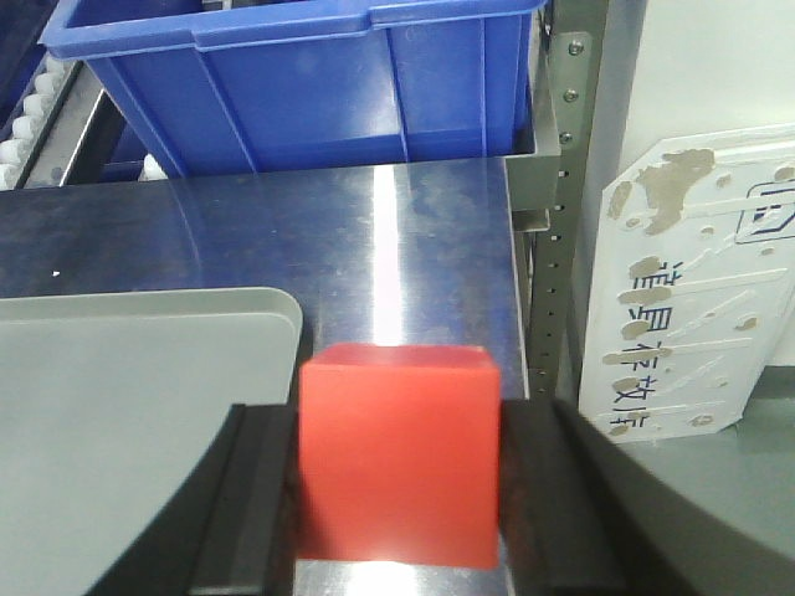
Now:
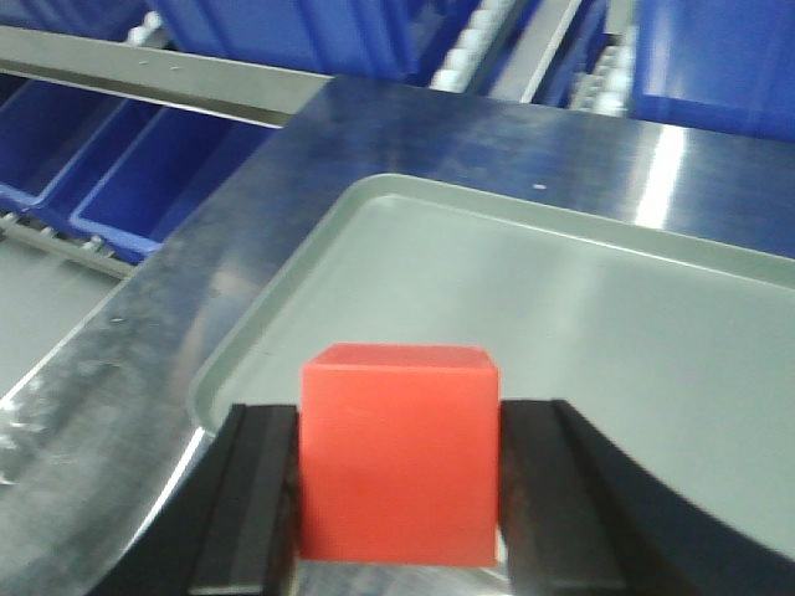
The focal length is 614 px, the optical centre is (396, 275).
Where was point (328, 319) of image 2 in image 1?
[126, 427]
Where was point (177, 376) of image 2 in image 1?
out of view
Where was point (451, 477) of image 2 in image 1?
moved
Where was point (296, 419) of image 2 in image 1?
on the gripper
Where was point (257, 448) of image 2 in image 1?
on the gripper
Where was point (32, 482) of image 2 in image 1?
out of view
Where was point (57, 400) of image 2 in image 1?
out of view
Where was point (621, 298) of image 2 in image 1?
hidden
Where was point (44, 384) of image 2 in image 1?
out of view
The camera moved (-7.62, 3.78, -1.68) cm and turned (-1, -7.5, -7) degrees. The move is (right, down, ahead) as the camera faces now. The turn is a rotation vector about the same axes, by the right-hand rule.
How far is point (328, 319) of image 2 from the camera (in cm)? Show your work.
In image 1: (126, 427)
Lens distortion: small
Without the rotation = (126, 427) rotated by (1, 7.5, 7) degrees = (203, 381)
Parallax in x = 203 - 328 = -125 px
Pixels from centre = 203 - 396 = -193 px
Depth = (focal length * move right - pixels from centre * move ahead) / parallax = (614 * (-7.62) - (-193) * (-1.68)) / (-125) = (-4678.68 - 324.24) / (-125) = -5002.92 / (-125) = 40.0 cm
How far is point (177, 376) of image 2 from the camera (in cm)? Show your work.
In image 1: out of view, so can't triangulate
Estimated depth ~ 40.1 cm
